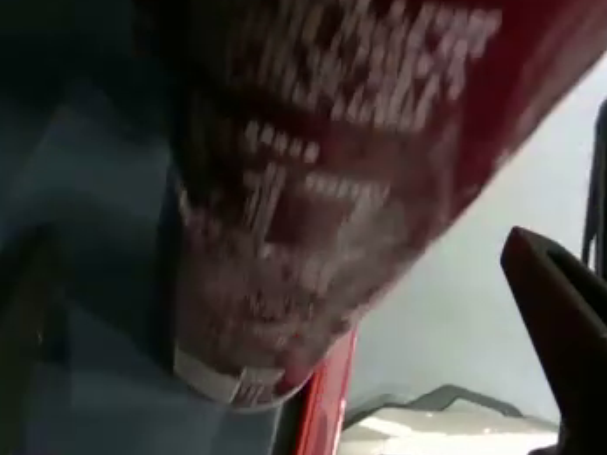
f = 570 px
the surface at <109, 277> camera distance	0.232 meters
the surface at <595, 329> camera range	0.101 meters
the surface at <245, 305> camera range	0.136 meters
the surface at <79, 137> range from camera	0.262 meters
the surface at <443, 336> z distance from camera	1.100 meters
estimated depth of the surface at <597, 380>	0.100 meters
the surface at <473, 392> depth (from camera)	1.061 meters
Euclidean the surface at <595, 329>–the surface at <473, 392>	1.032 meters
